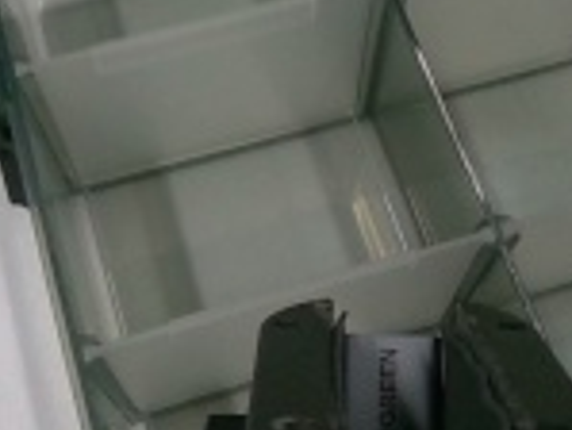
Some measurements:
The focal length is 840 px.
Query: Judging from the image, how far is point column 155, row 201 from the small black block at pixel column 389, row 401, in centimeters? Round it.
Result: Approx. 9 centimeters
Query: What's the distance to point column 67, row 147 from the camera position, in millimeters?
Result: Approx. 156 millimeters
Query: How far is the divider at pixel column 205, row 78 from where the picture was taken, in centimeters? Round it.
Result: Approx. 15 centimeters
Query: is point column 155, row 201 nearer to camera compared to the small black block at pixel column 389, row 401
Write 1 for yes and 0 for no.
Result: 0
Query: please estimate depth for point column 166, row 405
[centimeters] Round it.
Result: Approx. 15 centimeters
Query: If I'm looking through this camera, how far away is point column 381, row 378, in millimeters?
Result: Approx. 92 millimeters
